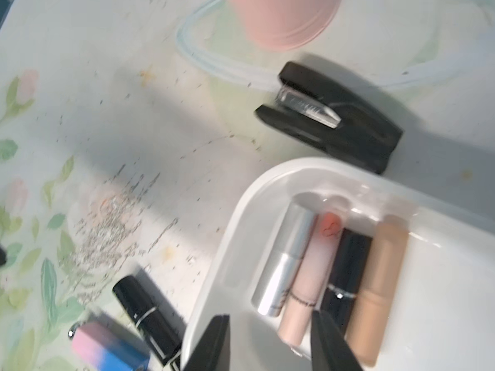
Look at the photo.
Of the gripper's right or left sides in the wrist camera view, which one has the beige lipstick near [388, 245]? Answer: right
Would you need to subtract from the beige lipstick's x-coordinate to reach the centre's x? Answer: yes
